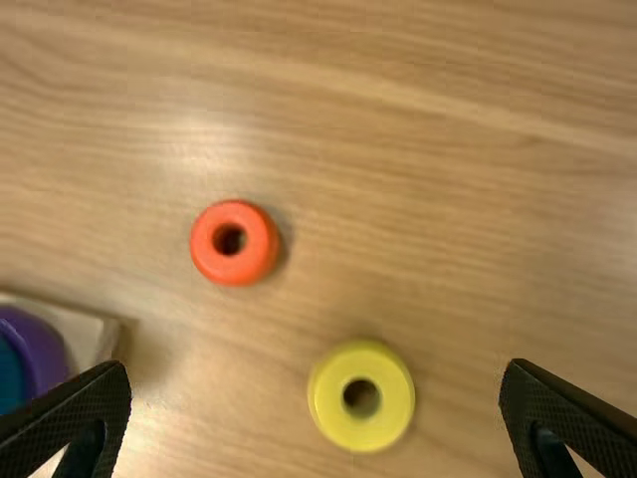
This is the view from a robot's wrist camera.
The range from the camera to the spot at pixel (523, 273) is twenty centimetres.
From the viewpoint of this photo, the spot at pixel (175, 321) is twenty centimetres away.
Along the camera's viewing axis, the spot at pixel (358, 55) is twenty-two centimetres out.
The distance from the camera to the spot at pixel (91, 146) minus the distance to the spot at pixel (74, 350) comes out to four centimetres.
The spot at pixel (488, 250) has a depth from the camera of twenty centimetres.
